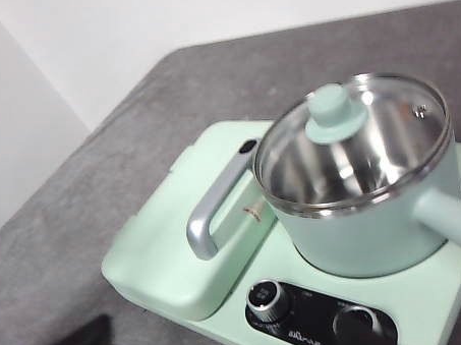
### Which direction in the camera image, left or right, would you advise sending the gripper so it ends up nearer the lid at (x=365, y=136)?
right

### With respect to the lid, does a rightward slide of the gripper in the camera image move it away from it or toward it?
toward it

